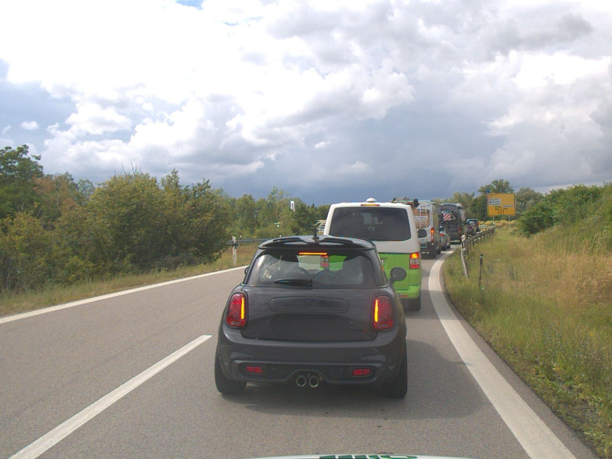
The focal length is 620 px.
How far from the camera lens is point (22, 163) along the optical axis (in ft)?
241

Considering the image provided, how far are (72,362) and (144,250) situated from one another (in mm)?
23503

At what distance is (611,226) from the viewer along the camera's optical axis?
78.7 feet

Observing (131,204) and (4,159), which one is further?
(4,159)

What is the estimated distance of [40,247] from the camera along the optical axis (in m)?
23.7

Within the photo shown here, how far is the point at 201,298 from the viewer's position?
13.2 metres

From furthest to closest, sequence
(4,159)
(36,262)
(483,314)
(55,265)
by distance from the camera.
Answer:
(4,159) > (55,265) > (36,262) > (483,314)

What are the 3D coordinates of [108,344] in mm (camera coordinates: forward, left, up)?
(8160, 2567, -1424)

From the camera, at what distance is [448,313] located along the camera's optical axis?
10938mm

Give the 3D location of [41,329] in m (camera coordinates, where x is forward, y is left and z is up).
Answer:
(9.42, 3.94, -1.42)

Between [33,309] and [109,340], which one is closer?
[109,340]

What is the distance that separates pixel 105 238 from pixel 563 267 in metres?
19.1

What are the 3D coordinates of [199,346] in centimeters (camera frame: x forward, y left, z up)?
(805, 137, -144)

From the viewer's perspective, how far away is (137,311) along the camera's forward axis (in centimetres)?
1141

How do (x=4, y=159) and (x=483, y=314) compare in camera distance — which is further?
(x=4, y=159)

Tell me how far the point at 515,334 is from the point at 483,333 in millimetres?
610

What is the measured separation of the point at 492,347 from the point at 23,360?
5.67 meters

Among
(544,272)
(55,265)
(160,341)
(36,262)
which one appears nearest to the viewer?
(160,341)

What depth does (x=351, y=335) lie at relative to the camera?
525 cm

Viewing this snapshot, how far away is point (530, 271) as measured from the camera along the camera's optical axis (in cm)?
1903

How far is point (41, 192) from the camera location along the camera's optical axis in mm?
68085

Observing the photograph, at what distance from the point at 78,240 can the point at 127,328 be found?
1733 cm

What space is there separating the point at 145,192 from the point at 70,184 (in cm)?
4876
